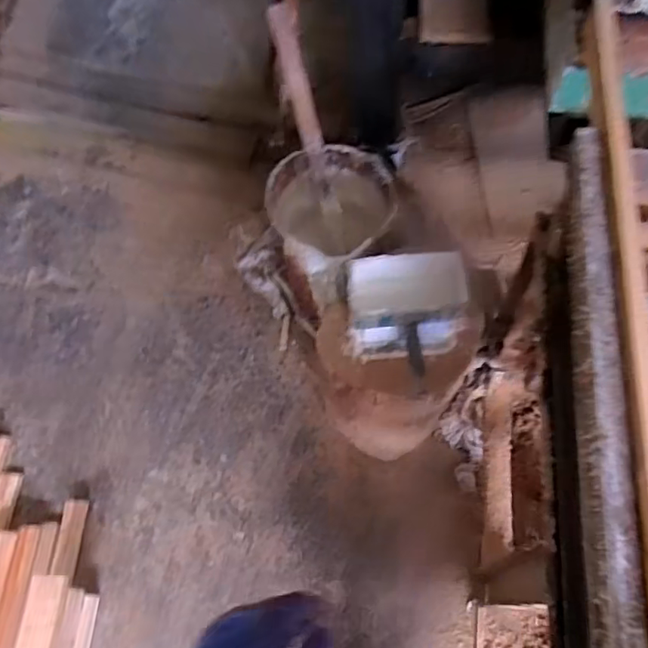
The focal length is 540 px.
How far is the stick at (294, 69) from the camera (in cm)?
111.7
